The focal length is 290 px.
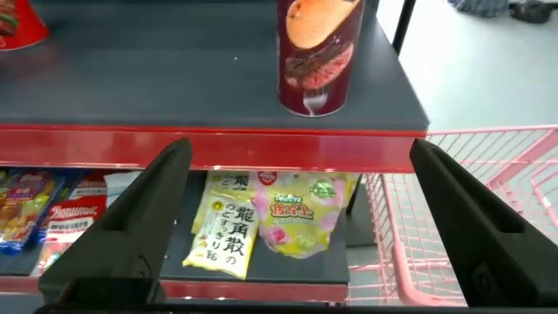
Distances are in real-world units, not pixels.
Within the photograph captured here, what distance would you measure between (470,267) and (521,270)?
0.02m

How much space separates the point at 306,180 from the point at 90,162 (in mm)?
324

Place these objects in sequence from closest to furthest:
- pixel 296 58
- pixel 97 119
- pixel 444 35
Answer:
pixel 296 58, pixel 97 119, pixel 444 35

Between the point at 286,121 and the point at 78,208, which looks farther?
the point at 78,208

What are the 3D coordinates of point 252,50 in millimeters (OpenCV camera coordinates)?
(-29, -128, 344)

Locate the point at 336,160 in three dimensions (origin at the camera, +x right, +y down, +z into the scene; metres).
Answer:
(0.054, 0.003, 0.258)

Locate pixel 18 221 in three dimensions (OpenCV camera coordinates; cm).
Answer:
(-56.6, 14.1, 63.3)

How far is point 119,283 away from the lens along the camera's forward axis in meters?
0.06

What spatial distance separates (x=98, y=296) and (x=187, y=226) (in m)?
0.62

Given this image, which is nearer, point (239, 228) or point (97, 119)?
point (97, 119)

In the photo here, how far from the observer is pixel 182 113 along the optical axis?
257 mm

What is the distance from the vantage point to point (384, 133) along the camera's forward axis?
9.78 inches

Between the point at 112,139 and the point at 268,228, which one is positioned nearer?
the point at 112,139

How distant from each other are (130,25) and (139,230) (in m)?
0.42

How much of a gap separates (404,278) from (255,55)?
1.096ft

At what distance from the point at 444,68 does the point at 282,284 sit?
2.15m

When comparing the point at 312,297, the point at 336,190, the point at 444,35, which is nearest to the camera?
the point at 336,190

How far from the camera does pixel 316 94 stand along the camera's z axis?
234 mm

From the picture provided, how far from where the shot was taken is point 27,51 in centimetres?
35.3

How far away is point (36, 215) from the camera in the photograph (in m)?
0.64

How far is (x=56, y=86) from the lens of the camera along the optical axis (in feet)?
0.97

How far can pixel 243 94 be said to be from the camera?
0.28 metres

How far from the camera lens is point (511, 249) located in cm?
7.0
